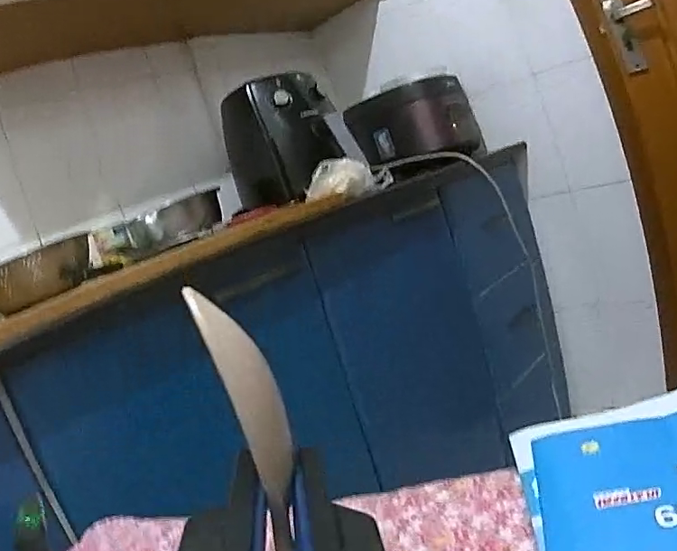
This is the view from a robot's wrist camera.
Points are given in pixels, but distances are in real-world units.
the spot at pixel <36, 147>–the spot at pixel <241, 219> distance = 0.491 metres
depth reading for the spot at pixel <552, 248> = 1.378 metres
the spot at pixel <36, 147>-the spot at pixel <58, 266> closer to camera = the spot at pixel <58, 266>
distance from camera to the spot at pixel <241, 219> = 0.992 metres
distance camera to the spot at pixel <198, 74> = 1.334 metres
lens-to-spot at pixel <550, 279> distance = 1.408 metres
